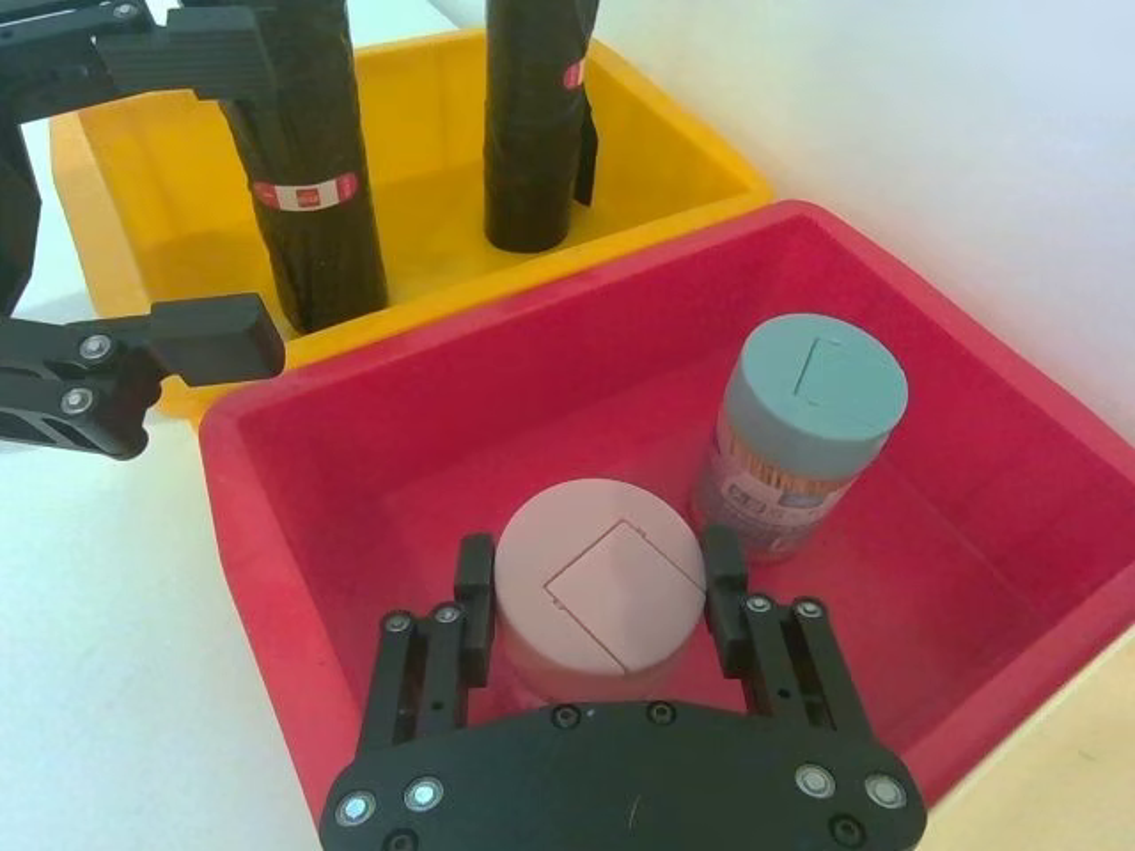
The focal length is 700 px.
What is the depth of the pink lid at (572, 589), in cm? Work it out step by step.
Real size ≈ 4.7 cm
Opposite edges: (497, 589), (703, 589)
Size in pixels = 703 - 497 = 206 px
Depth = focal length * real size / size in pixels = 700 * 4.7 / 206 = 16.0 cm
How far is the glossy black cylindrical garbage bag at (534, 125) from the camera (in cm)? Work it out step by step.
Real size ≈ 4.8 cm
Opposite edges: (487, 125), (593, 126)
Size in pixels = sqrt((593 - 487)^2 + (126 - 125)^2) = 106 px
Depth = focal length * real size / size in pixels = 700 * 4.8 / 106 = 31.7 cm
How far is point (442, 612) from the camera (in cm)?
14.9
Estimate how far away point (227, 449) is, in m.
0.184
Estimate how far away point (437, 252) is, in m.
0.339
